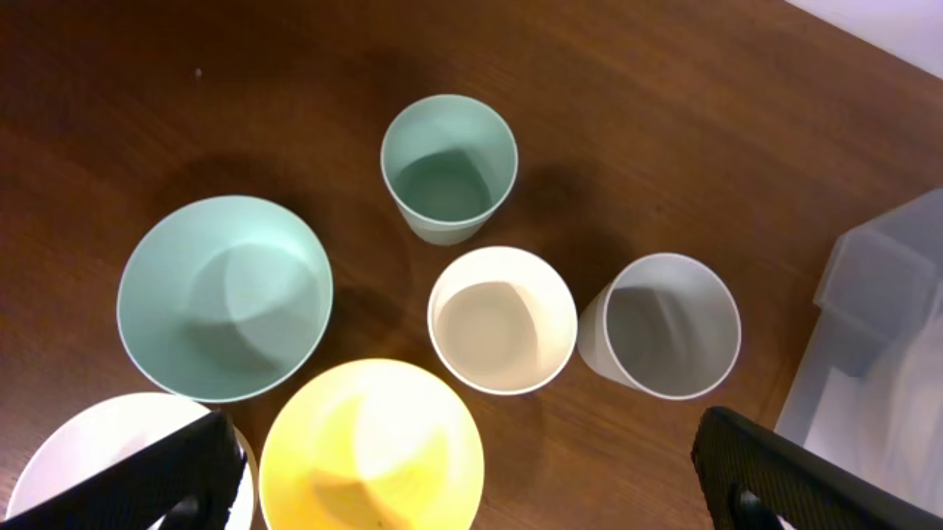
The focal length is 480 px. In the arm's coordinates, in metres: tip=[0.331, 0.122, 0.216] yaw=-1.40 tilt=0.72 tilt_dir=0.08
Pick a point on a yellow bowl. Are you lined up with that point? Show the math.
Yellow bowl: at (372, 454)
Spot straight below the gripper: (443, 407)
Gap right in the picture ≈ -0.044 m
Gap up in the picture ≈ -0.030 m
Picture right, in the arm's axes = (cos(yaw), sin(yaw)) = (cos(-1.40), sin(-1.40)) = (0.170, -0.985)
Picture up, in the arm's axes = (-sin(yaw), cos(yaw)) = (0.985, 0.170)
Move = gap right × picture right + gap up × picture up = -0.044 × (0.170, -0.985) + (-0.030) × (0.985, 0.170) = (-0.037, 0.038) m
New position = tip + move = (0.331, 0.122) + (-0.037, 0.038) = (0.294, 0.160) m
Length of the move = √((-0.037)² + 0.038²) = 0.053 m
Lined up (within 0.02 m)? 0.053 ≥ 0.02, so no
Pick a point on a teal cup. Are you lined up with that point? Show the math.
Teal cup: at (227, 284)
Spot straight below the gripper: (443, 407)
Gap right in the picture ≈ -0.145 m
Gap up in the picture ≈ 0.076 m
Picture right, in the arm's axes = (cos(yaw), sin(yaw)) = (cos(-1.40), sin(-1.40)) = (0.170, -0.985)
Picture up, in the arm's axes = (-sin(yaw), cos(yaw)) = (0.985, 0.170)
Move = gap right × picture right + gap up × picture up = -0.145 × (0.170, -0.985) + 0.076 × (0.985, 0.170) = (0.050, 0.156) m
New position = tip + move = (0.331, 0.122) + (0.050, 0.156) = (0.381, 0.278) m
Length of the move = √(0.050² + 0.156²) = 0.164 m
Lined up (within 0.02 m)? 0.164 ≥ 0.02, so no
